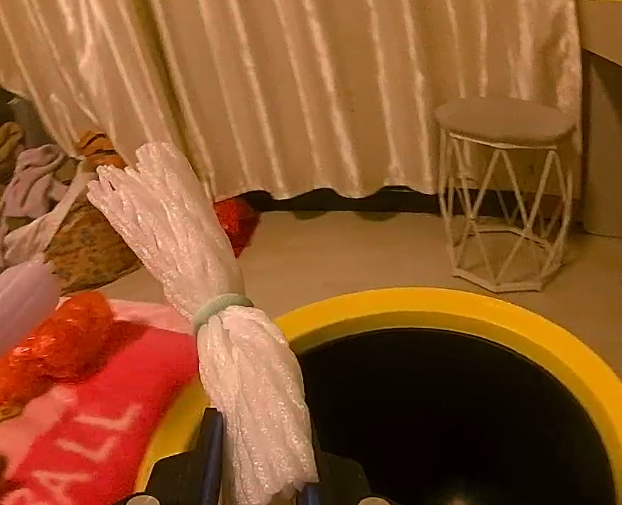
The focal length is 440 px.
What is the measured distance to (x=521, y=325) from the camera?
9.97 inches

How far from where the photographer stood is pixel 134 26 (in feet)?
3.975

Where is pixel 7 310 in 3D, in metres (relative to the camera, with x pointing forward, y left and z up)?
(0.159, 0.135, -0.022)

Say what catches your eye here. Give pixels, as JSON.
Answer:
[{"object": "pale green band", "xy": [221, 306]}]

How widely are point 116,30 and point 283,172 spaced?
30.13 inches

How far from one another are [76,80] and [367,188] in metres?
1.189

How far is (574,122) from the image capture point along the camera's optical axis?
894mm

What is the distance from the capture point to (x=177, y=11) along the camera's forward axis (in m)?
1.215

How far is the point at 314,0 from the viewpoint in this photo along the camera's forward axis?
110.0 cm

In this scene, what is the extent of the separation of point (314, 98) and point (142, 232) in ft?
4.060

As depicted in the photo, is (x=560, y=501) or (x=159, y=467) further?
(x=560, y=501)

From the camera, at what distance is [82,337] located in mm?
304

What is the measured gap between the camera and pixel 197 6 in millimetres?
1206

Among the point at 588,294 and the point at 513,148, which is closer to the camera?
the point at 513,148

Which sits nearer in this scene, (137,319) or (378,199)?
(137,319)

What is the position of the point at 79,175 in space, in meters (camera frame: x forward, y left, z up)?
(1.363, 0.799, 0.297)

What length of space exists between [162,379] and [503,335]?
24.2cm

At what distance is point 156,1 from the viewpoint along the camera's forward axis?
3.907 feet
